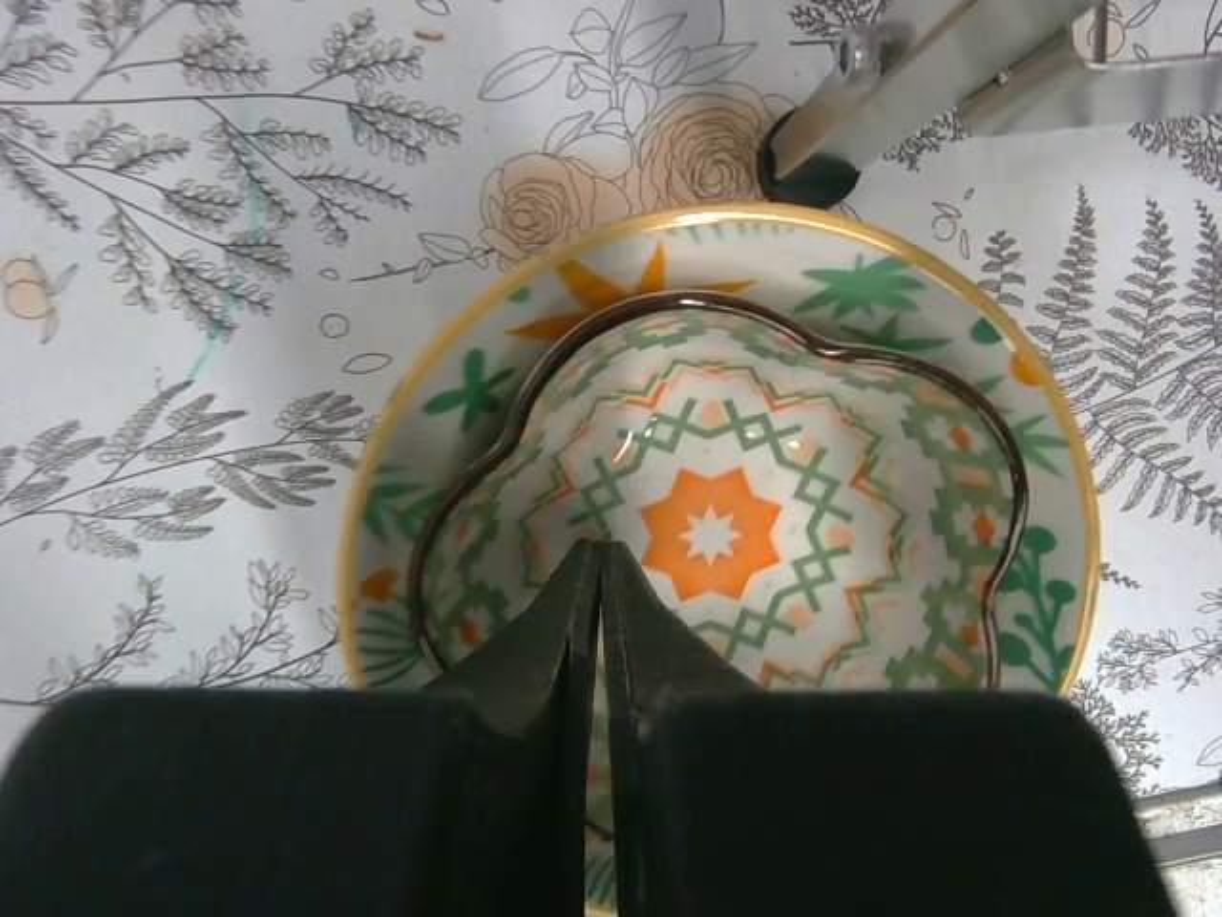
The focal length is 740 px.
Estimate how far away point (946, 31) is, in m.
0.10
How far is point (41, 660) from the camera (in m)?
0.18
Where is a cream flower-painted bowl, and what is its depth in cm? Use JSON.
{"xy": [829, 272], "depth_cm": 11.6}
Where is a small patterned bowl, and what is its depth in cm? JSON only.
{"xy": [812, 495], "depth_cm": 14.9}
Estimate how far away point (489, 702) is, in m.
0.07
